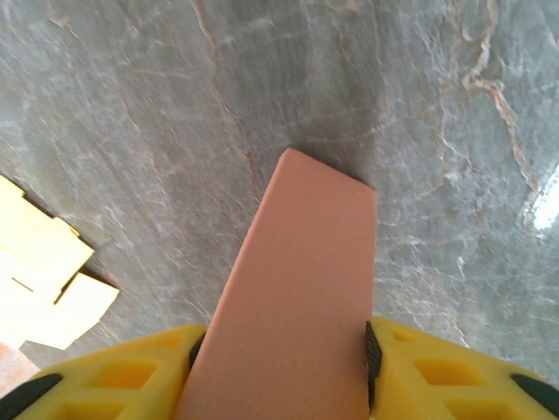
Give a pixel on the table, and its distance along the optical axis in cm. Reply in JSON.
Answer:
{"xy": [543, 203], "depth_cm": 11.8}

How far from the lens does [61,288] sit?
0.834 feet

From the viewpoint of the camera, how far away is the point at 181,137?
157 mm

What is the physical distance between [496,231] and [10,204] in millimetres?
292

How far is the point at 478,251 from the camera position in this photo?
0.456ft

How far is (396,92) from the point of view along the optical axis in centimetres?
11.3

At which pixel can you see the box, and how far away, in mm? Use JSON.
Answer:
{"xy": [297, 289], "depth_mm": 88}

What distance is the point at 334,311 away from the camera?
0.088 m

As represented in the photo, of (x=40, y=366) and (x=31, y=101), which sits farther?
(x=40, y=366)

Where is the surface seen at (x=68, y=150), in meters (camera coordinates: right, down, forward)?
(-0.122, -0.032, 0.193)

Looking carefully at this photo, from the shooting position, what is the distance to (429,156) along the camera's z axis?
0.122 metres

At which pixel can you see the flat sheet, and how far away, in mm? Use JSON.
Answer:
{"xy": [44, 280], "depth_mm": 250}

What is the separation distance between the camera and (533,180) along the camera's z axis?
0.114 meters

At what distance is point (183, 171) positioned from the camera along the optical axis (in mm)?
171

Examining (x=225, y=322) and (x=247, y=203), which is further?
(x=247, y=203)

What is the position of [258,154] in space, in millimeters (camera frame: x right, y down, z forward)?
(-11, -23, 148)

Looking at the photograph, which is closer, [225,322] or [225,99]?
[225,322]

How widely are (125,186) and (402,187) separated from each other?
0.492 feet

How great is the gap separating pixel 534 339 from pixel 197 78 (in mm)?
189

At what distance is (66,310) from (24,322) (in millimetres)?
93
